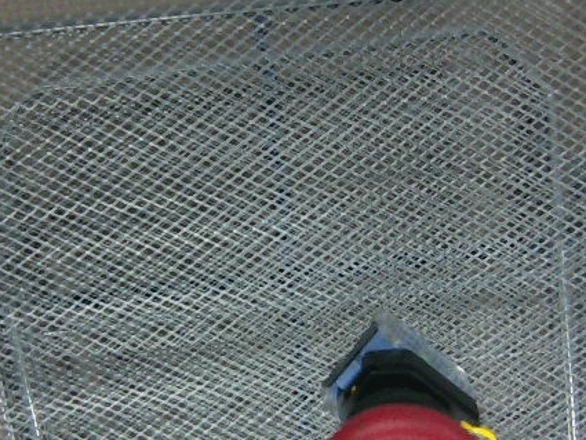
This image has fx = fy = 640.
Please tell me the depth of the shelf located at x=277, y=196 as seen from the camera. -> about 308 mm
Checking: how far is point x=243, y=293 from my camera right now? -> about 312 mm
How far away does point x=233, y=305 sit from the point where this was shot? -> about 312 mm
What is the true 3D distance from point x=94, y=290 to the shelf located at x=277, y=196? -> about 99 mm
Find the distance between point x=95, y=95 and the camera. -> about 318 mm
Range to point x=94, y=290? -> about 309 mm
